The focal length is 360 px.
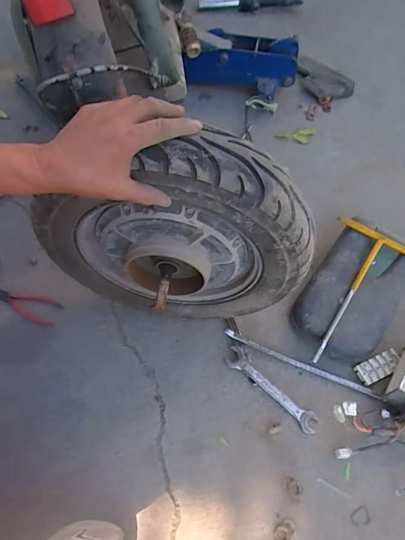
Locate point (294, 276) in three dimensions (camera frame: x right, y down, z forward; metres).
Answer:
(0.128, 0.009, 0.502)

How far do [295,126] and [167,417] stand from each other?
81.7cm

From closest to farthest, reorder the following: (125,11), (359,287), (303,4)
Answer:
(125,11) → (359,287) → (303,4)

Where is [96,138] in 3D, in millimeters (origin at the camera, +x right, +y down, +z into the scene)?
(-101, -125, 343)

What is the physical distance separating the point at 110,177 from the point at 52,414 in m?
0.45

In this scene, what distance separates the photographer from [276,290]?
0.54m

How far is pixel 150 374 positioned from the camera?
0.65 m

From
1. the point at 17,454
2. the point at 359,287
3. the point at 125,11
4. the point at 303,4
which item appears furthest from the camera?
the point at 303,4

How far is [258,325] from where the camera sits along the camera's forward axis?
0.70 metres

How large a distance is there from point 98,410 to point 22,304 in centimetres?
25.8

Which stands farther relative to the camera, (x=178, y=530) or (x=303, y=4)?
(x=303, y=4)

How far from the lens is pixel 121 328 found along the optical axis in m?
0.68

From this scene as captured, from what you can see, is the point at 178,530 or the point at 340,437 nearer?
the point at 178,530

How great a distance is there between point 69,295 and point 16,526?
1.231 feet

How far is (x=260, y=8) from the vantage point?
1252 mm

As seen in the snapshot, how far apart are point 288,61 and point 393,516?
1.04m

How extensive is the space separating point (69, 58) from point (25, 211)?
0.47m

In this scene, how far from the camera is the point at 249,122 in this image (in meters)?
0.98

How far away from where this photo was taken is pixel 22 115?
90.8 centimetres

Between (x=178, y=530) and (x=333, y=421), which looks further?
(x=333, y=421)

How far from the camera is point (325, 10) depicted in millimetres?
1318

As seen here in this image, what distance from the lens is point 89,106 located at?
36.0 cm

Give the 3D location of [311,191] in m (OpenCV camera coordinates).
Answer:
(0.256, -0.185, 0.854)
